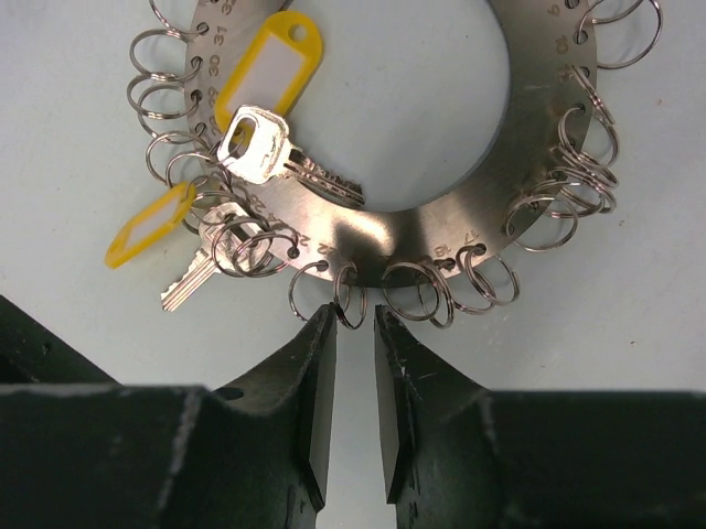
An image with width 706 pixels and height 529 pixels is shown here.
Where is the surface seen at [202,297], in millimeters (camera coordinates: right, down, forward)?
(-61, 12, 168)

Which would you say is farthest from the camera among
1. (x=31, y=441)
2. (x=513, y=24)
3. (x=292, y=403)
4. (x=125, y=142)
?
(x=125, y=142)

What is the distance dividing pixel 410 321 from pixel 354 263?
1.20 inches

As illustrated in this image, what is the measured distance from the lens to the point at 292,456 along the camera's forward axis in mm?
63

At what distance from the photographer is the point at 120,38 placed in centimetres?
15.8

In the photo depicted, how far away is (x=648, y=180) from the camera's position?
0.481ft

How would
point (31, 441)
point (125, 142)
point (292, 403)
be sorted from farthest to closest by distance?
point (125, 142) > point (292, 403) > point (31, 441)

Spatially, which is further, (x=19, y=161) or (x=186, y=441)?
(x=19, y=161)

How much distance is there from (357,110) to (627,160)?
0.095m

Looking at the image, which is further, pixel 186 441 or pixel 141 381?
pixel 141 381

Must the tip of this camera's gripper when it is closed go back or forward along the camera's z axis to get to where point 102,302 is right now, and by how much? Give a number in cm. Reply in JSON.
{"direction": "forward", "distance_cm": 2.4}

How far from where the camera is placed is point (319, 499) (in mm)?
96

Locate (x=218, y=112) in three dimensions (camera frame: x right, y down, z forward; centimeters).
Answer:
(-4.9, -5.4, 15.0)

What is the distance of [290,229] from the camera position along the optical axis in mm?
155

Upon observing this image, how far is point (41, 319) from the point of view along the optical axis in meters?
0.178

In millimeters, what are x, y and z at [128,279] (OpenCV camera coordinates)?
(-91, 5, 170)

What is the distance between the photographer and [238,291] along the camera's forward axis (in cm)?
16.6

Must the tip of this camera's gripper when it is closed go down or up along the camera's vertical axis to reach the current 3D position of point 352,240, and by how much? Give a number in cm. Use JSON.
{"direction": "up", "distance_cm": 2.6}

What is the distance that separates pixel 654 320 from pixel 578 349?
0.028m

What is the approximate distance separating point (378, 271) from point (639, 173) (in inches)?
3.77

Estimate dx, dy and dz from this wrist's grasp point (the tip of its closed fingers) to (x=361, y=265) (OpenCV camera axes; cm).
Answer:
(0.2, -1.7, 0.5)

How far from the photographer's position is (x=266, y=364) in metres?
0.094

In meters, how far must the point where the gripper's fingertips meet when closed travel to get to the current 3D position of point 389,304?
0.017

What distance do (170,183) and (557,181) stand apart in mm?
139

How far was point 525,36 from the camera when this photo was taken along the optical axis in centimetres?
14.3

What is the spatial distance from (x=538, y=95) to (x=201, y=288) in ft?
0.461
